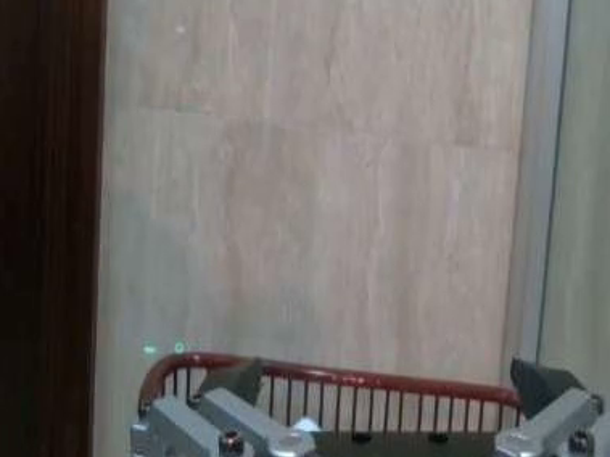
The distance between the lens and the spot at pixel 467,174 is 59.6 cm.
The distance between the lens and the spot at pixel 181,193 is 58.2 cm.
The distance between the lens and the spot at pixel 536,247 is 56.7 cm.
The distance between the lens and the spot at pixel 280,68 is 57.8 cm.
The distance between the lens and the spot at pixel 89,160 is 56.5 cm.
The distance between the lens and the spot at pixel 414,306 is 60.4 cm.
